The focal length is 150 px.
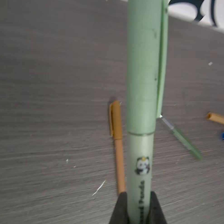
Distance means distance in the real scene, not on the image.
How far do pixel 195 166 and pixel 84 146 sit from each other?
20.4cm

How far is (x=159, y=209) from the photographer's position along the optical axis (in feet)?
0.214

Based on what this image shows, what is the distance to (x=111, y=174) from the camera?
0.224 m

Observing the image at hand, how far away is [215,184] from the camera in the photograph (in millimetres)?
262

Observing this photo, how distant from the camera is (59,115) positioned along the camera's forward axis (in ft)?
0.755

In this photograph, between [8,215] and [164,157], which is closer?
[8,215]

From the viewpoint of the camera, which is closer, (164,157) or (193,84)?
(164,157)

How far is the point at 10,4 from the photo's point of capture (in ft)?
0.848

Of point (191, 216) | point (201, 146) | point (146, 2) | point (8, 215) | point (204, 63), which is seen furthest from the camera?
point (204, 63)

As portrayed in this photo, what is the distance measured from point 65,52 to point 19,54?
2.37 inches

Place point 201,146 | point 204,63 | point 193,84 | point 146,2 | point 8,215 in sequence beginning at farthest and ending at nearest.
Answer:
1. point 204,63
2. point 193,84
3. point 201,146
4. point 8,215
5. point 146,2

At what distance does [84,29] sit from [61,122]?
0.159 meters

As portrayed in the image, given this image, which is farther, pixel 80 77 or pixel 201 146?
pixel 201 146

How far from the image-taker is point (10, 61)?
235 mm

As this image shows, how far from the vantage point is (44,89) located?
23.5 centimetres

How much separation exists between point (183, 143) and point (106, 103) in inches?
6.06

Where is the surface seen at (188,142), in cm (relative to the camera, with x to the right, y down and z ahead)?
(14.1, 5.3, 25.9)

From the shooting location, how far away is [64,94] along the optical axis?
0.240m

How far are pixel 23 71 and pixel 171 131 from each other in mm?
247

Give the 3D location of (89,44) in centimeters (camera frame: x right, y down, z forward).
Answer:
(-3.7, -11.0, 27.4)

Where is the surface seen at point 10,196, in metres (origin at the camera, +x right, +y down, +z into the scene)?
(-0.115, 0.092, 0.194)

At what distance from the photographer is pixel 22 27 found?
0.253 metres
